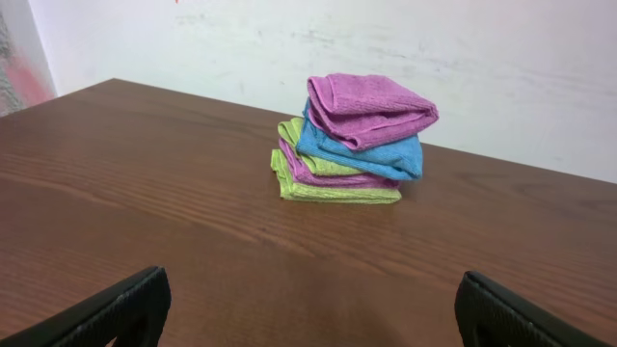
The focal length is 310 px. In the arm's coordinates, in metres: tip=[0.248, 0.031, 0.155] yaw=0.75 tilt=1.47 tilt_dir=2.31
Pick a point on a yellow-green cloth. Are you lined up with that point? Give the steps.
Yellow-green cloth: at (333, 194)
Going straight down, the gripper lands: below the image
Error right in the image ~ 0.048 m
Error up in the image ~ 0.260 m
Image right, in the arm's axes = (cos(yaw), sin(yaw)) = (cos(0.75), sin(0.75)) = (0.732, 0.682)
Image up, in the arm's axes = (-sin(yaw), cos(yaw)) = (-0.682, 0.732)
Move = error right * image right + error up * image up = 0.048 * (0.732, 0.682) + 0.260 * (-0.682, 0.732) = (-0.142, 0.223) m
Target = tip + move = (0.248, 0.031) + (-0.142, 0.223) = (0.106, 0.254) m
Distance to move = sqrt((-0.142)**2 + 0.223**2) = 0.264 m
Lined up (within 0.02 m)? 0.264 >= 0.02, so no
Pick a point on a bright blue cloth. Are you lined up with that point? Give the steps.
Bright blue cloth: at (362, 155)
Going straight down, the gripper lands: below the image
Error right in the image ~ 0.073 m
Error up in the image ~ 0.262 m
Image right, in the arm's axes = (cos(yaw), sin(yaw)) = (cos(0.75), sin(0.75)) = (0.732, 0.682)
Image up, in the arm's axes = (-sin(yaw), cos(yaw)) = (-0.682, 0.732)
Move = error right * image right + error up * image up = 0.073 * (0.732, 0.682) + 0.262 * (-0.682, 0.732) = (-0.125, 0.242) m
Target = tip + move = (0.248, 0.031) + (-0.125, 0.242) = (0.123, 0.273) m
Distance to move = sqrt((-0.125)**2 + 0.242**2) = 0.272 m
Lined up (within 0.02 m)? 0.272 >= 0.02, so no
